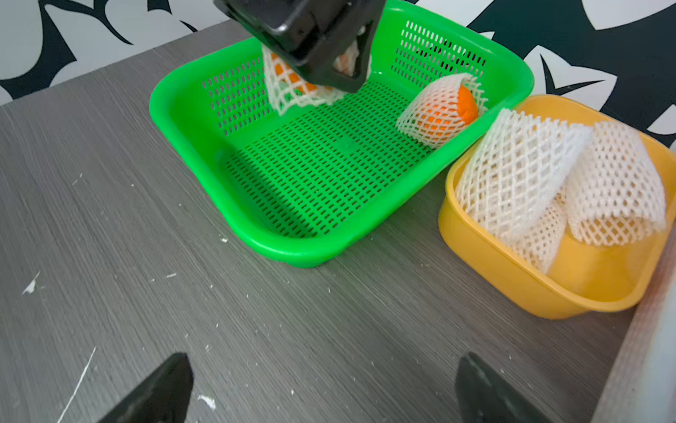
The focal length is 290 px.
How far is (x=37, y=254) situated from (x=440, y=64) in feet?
1.706

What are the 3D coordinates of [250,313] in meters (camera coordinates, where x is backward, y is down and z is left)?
(-0.269, 0.086, 0.081)

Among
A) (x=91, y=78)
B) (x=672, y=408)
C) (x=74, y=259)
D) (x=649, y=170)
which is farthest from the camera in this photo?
(x=91, y=78)

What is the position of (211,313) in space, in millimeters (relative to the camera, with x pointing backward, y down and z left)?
(-267, 86, 116)

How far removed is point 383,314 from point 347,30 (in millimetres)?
218

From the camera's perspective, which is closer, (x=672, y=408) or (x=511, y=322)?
(x=672, y=408)

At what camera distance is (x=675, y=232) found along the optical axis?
290 millimetres

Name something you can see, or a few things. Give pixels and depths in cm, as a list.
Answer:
- yellow tub [560, 301]: 23.4 cm
- green basket [288, 247]: 19.7 cm
- sixth orange [467, 109]: 32.9 cm

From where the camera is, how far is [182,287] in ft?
0.914

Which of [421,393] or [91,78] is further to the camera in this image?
[91,78]

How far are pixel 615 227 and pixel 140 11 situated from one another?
2.459ft

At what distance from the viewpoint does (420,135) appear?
1.207 feet

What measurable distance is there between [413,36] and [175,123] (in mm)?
338

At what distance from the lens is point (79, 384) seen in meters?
0.233

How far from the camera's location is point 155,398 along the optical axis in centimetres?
7.2

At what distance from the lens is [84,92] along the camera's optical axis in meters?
0.436

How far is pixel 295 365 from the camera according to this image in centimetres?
24.8

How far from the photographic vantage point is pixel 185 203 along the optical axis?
0.331m
